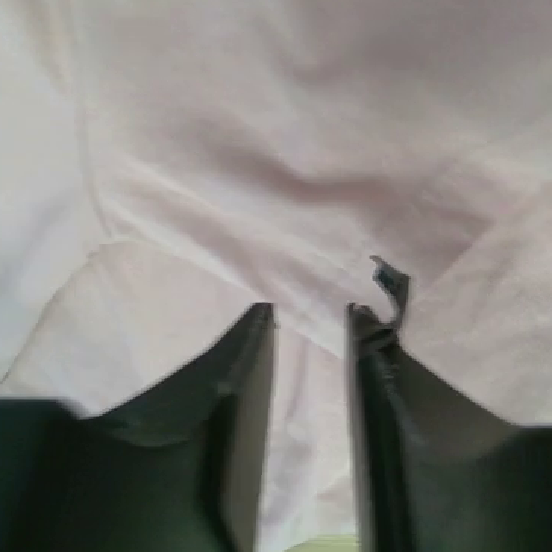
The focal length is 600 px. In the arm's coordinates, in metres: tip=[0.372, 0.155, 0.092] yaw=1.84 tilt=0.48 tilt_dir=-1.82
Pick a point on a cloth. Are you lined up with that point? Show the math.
Cloth: pixel (181, 102)
Going straight down, the gripper lands at: (402, 183)
Offset right in the picture: about -0.086 m
Offset up in the picture: about 0.016 m
Picture right, in the arm's axes = (cos(yaw), sin(yaw)) = (cos(1.84), sin(1.84)) = (-0.266, 0.964)
Picture up, in the arm's axes = (-sin(yaw), cos(yaw)) = (-0.964, -0.266)
Move = offset right * picture right + offset up * picture up = -0.086 * (-0.266, 0.964) + 0.016 * (-0.964, -0.266) = (0.007, -0.087) m
Target = tip + move = (0.372, 0.155) + (0.007, -0.087) = (0.379, 0.068) m
Length of the move = sqrt(0.007^2 + (-0.087)^2) = 0.087 m
Lined up (within 0.02 m)? 0.087 >= 0.02, so no
